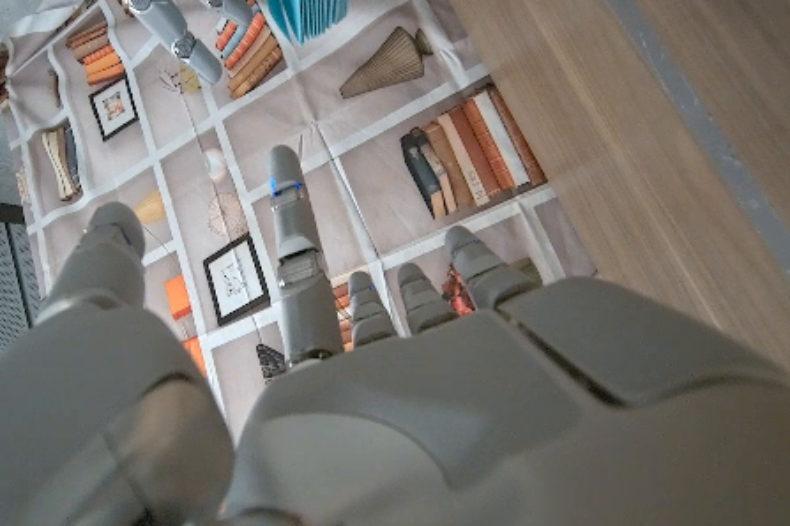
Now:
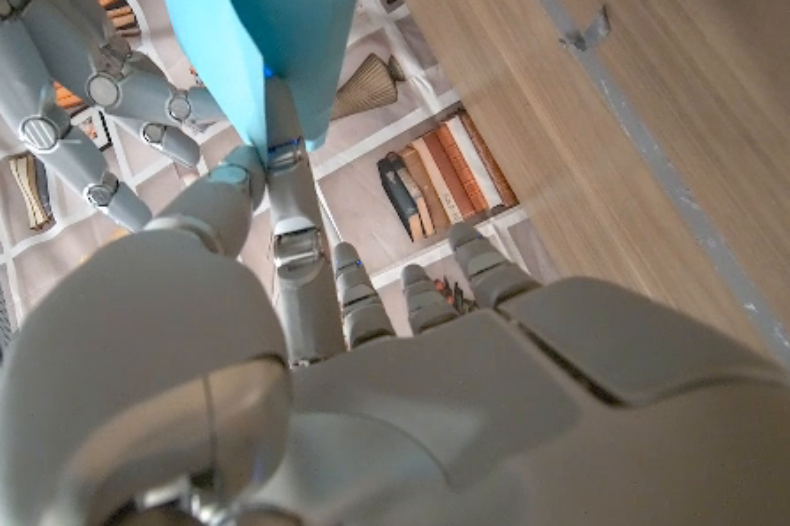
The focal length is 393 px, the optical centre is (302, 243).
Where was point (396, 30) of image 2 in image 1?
[425, 2]
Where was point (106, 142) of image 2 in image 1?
[132, 116]
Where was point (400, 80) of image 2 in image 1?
[427, 54]
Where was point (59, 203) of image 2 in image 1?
[87, 175]
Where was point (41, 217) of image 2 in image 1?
[70, 189]
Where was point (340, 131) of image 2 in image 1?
[363, 106]
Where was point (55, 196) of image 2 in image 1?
[84, 168]
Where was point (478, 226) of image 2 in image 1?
[502, 204]
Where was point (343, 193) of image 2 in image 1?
[364, 169]
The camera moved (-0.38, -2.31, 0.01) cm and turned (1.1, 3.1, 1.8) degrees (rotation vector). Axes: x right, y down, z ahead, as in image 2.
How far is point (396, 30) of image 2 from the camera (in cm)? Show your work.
In image 1: (425, 2)
Lens distortion: small, but non-square pixels can throw off triangulation
Depth ~ 57.3 cm
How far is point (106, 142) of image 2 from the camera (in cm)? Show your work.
In image 1: (132, 116)
Lens distortion: small, but non-square pixels can throw off triangulation
Depth ~ 72.9 cm
